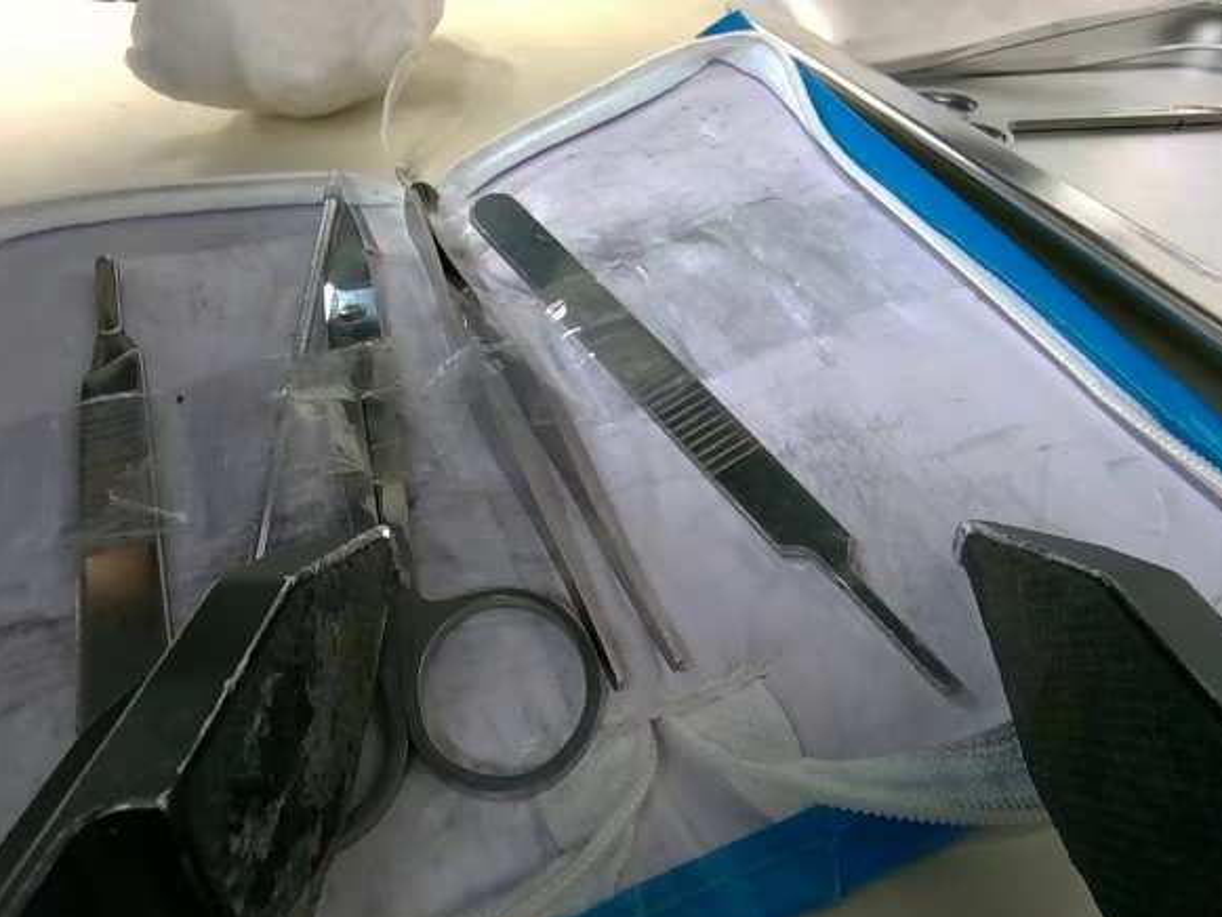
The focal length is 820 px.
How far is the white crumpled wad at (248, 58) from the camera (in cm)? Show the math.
Physical span ≈ 7.2 cm
Opposite edges: (127, 58), (400, 58)
Span in the image = 400 - 127 = 273 px
Depth = focal length · physical span / span in the image = 820 · 7.2 / 273 = 21.6 cm
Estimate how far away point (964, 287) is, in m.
0.140
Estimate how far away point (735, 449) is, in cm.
12.0
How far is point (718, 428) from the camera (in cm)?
12.3
